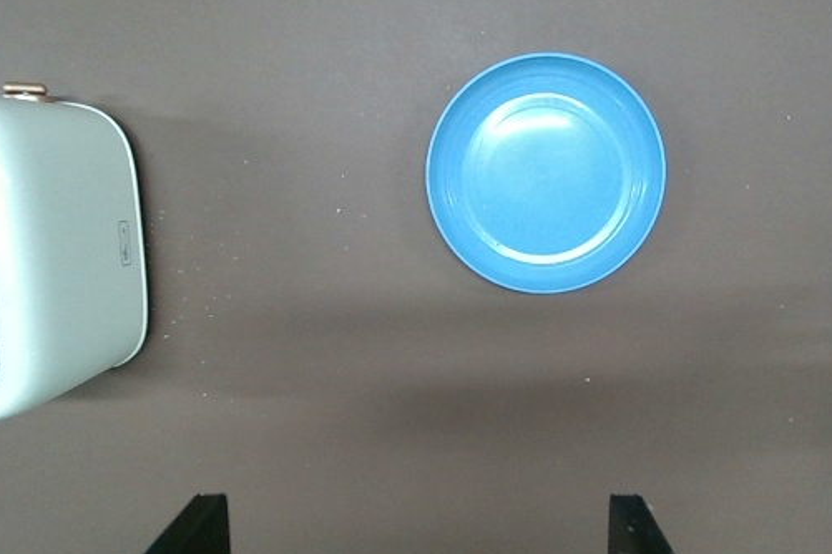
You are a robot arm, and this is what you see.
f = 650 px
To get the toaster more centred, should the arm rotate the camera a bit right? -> no
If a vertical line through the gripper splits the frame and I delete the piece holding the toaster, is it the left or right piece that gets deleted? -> left
